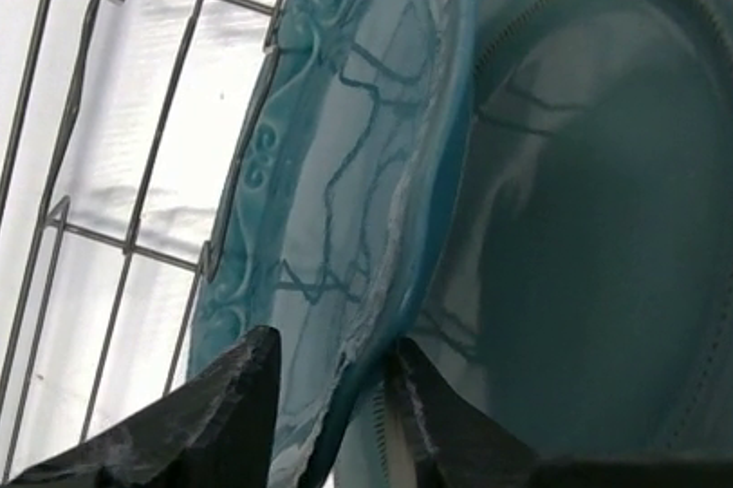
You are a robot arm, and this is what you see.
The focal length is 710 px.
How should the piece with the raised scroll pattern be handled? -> Hold it firmly but gently by the rim, and avoid knocking it against anything hard.
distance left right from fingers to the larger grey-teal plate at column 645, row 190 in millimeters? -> right by 65
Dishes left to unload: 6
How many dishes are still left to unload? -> 6 dishes
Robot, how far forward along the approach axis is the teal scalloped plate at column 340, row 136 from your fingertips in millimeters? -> 97
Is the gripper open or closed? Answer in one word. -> Open
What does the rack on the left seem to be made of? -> Metal wire
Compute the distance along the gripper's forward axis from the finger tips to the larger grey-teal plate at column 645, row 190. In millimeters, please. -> 23
